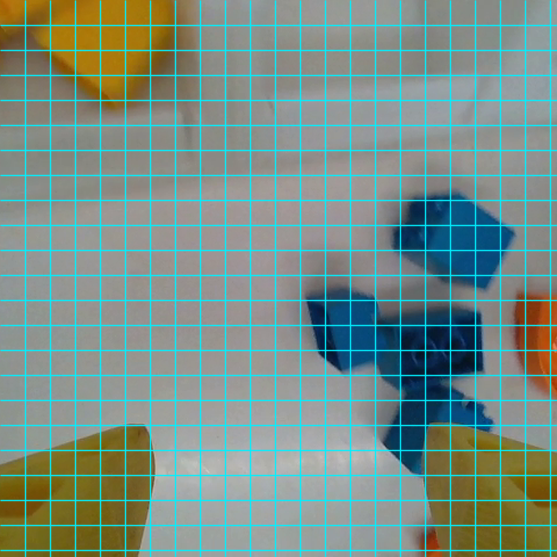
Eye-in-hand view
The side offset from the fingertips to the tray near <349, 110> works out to 1.0 inches right.
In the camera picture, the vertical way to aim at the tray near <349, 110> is up.
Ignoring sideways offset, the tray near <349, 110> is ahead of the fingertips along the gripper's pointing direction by 4.7 inches.
